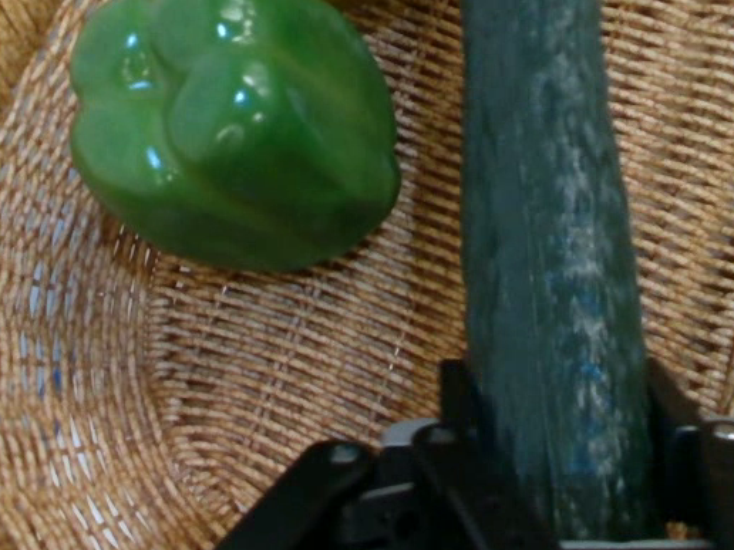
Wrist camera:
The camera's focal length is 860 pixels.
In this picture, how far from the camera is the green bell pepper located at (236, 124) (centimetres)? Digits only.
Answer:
19.5
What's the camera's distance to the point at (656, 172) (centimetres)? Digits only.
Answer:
25.8
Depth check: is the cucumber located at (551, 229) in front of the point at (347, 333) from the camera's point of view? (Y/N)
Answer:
Y.
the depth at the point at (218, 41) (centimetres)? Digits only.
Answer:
19.8
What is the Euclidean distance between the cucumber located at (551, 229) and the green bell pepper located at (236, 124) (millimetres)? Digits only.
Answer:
79
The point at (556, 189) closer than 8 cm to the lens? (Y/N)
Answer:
N.
